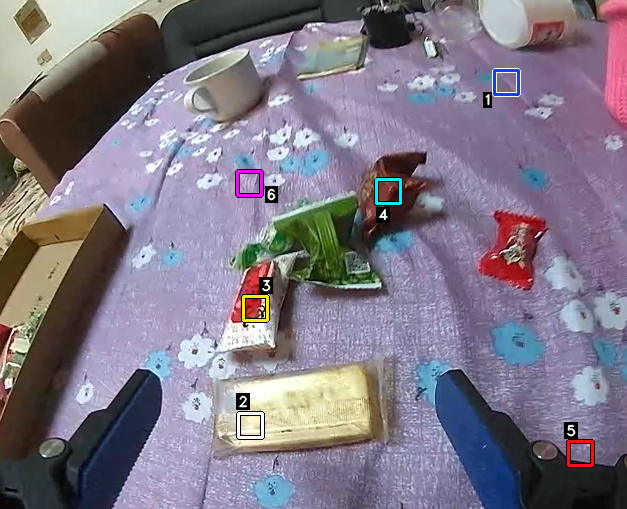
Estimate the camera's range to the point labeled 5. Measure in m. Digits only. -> 0.106
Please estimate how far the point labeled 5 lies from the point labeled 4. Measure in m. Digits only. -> 0.171
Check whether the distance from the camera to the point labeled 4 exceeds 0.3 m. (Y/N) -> N.
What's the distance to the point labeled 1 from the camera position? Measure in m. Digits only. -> 0.289
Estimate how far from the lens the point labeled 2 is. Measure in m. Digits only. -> 0.155
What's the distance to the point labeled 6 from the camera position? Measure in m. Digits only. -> 0.286
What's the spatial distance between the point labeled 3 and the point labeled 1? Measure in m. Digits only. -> 0.313
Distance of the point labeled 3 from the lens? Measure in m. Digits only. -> 0.190
